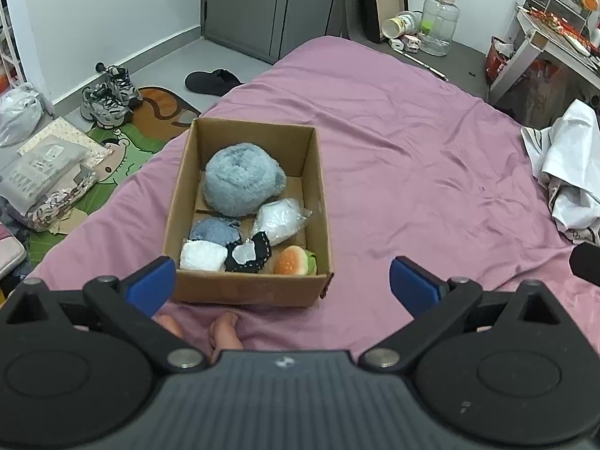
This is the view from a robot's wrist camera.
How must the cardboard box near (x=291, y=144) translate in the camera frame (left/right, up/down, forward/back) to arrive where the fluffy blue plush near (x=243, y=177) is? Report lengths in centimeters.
5.4 cm left, 4.2 cm down and 5.5 cm back.
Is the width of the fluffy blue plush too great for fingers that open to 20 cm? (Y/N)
N.
